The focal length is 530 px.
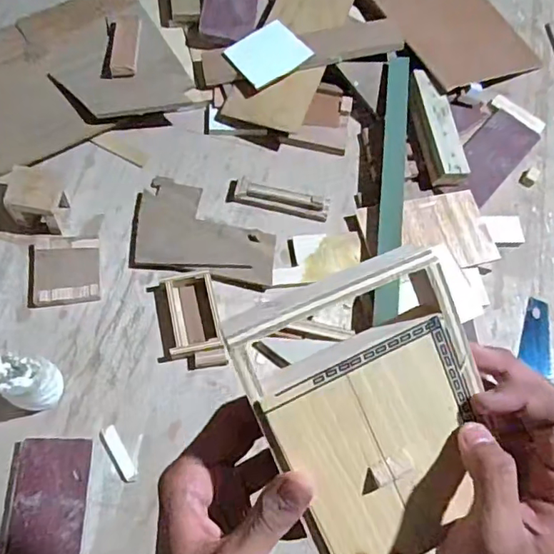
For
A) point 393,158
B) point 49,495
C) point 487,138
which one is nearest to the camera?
point 49,495

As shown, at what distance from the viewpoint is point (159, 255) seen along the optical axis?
32.32 inches

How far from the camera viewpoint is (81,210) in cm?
83.2

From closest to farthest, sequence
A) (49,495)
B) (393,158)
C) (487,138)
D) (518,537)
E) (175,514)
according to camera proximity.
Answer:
(518,537) → (175,514) → (49,495) → (393,158) → (487,138)

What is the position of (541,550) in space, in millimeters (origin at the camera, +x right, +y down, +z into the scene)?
(127, 131, 256)

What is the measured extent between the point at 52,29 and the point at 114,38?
13.3 centimetres

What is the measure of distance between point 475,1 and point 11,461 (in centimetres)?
121.9

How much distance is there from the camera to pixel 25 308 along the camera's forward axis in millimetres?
765

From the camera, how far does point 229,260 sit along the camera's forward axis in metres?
0.83

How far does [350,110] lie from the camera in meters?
0.94

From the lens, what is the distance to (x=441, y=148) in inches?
34.78

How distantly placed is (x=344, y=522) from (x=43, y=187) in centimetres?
66.4

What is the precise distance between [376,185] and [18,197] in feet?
1.80

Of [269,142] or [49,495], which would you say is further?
[269,142]

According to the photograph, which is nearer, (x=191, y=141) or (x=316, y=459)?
(x=316, y=459)

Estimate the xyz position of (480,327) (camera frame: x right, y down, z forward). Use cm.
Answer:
(31.3, 7.8, 81.9)

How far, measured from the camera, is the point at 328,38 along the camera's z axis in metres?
0.92

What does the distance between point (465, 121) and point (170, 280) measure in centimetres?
60.8

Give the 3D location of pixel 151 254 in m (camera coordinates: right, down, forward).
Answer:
(-0.193, -0.035, 0.819)

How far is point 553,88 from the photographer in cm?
104.1

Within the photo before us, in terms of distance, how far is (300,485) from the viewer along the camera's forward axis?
0.864 ft

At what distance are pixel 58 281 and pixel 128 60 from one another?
0.39m

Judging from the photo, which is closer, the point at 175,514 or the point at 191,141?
the point at 175,514
